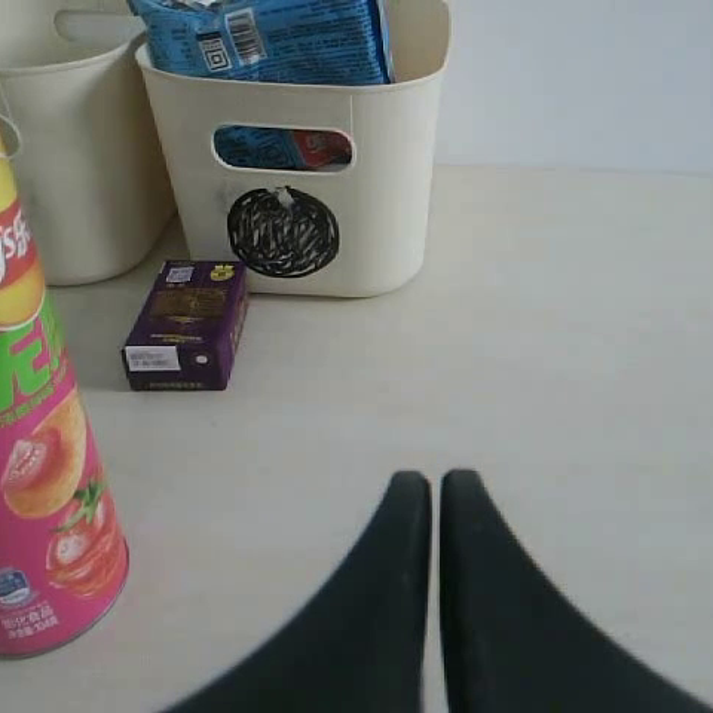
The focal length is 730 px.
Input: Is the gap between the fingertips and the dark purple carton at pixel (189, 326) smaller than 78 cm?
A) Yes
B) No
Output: A) Yes
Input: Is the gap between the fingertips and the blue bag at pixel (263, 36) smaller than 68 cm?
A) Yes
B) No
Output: A) Yes
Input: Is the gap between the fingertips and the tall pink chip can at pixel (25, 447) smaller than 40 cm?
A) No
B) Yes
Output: B) Yes
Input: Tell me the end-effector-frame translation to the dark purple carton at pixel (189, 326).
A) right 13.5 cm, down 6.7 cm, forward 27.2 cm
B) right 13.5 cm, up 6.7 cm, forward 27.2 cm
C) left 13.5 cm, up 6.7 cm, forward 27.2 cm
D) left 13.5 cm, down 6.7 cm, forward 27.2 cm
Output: D) left 13.5 cm, down 6.7 cm, forward 27.2 cm
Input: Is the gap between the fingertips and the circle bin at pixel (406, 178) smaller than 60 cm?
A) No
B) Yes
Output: B) Yes
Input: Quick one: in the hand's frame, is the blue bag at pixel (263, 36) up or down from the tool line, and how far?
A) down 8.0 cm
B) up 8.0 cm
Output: B) up 8.0 cm
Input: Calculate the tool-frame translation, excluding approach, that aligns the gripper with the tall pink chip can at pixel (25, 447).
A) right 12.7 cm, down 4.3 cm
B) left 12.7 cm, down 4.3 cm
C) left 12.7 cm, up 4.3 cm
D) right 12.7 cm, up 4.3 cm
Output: B) left 12.7 cm, down 4.3 cm
